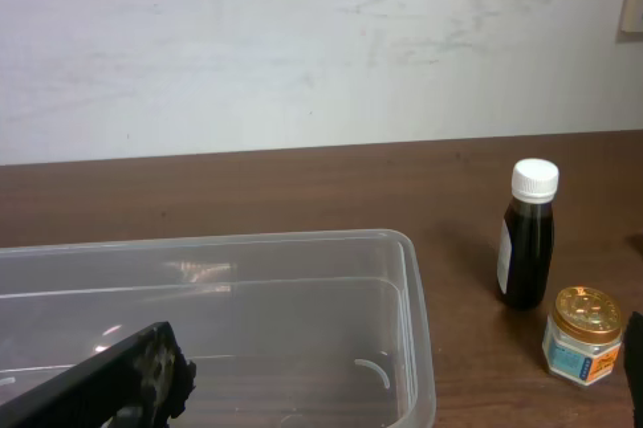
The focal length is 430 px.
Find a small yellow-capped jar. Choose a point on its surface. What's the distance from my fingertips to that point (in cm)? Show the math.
Where the fingertips would meet: pixel (382, 345), depth ≈ 9.5 cm
Small yellow-capped jar: pixel (582, 323), depth ≈ 25.6 cm
Forward = object depth - fingertip depth = 25.6 - 9.5 = 16.1 cm
Right of the fingertips ≈ 11.9 cm
Down from the fingertips ≈ 4.7 cm
Total distance = √(forward² + right² + down²) = √(16.1² + 11.9² + 4.7²) = 20.6 cm
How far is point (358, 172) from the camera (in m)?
0.552
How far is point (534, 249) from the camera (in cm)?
29.9
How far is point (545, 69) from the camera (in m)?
0.583
